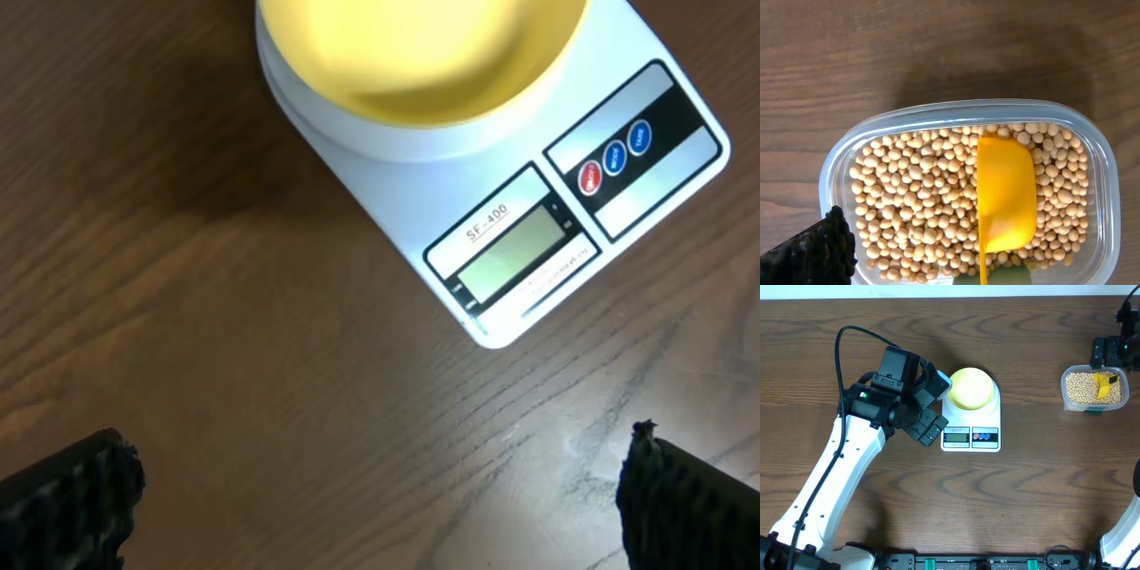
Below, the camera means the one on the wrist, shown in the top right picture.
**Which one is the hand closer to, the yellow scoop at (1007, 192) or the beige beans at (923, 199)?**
The yellow scoop.

